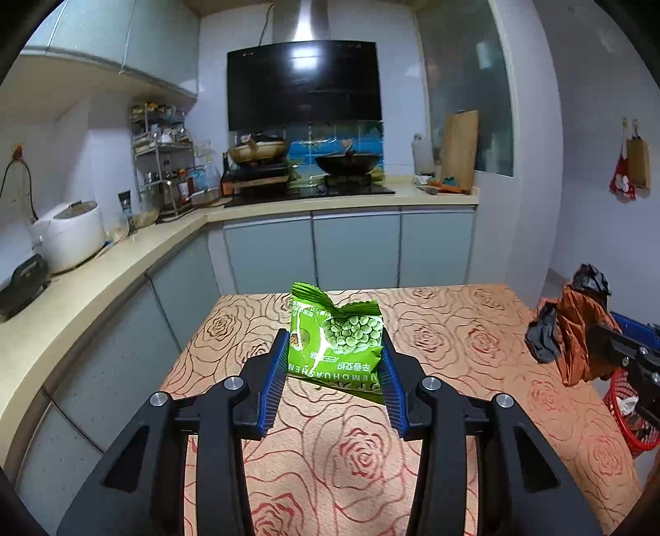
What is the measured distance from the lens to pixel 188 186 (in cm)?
112.5

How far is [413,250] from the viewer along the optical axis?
1.06 metres

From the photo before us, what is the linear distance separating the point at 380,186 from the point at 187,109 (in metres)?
1.26

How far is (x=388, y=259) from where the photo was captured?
1073 millimetres

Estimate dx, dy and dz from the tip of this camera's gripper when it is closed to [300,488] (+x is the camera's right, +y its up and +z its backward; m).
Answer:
(-0.028, -0.173, -0.049)

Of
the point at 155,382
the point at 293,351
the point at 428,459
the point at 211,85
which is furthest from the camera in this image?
the point at 211,85

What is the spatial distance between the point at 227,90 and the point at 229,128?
23.6 cm

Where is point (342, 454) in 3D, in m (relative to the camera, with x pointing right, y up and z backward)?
(0.013, -0.187, -0.215)

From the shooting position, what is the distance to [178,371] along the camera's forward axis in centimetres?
32.4

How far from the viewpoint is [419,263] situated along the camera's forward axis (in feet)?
3.59

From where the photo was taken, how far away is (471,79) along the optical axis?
769mm

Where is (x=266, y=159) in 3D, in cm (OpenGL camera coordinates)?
(-28.9, 51.9, -104.9)

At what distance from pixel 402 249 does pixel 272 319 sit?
2.508 ft

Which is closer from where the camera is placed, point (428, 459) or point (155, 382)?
point (428, 459)

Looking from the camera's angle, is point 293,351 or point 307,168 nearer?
point 293,351

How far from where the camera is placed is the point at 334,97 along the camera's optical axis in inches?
45.15

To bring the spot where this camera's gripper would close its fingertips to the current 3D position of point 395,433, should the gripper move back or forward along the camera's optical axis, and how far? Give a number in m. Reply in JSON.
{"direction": "forward", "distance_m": 0.102}

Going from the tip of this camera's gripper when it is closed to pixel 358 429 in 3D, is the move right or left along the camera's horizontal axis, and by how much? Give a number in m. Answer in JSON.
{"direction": "right", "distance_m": 0.032}

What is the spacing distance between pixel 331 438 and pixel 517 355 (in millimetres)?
300

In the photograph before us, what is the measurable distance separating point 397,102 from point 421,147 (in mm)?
320

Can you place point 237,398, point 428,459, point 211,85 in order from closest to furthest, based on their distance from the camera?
1. point 428,459
2. point 237,398
3. point 211,85

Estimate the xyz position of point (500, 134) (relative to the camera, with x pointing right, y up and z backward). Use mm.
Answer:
(679, 553, -725)

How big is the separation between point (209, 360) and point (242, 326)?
0.315 ft

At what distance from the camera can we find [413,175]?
145.4cm

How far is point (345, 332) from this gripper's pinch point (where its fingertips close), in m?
0.02

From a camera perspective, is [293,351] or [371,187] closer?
[293,351]

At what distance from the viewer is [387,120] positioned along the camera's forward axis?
1295 mm
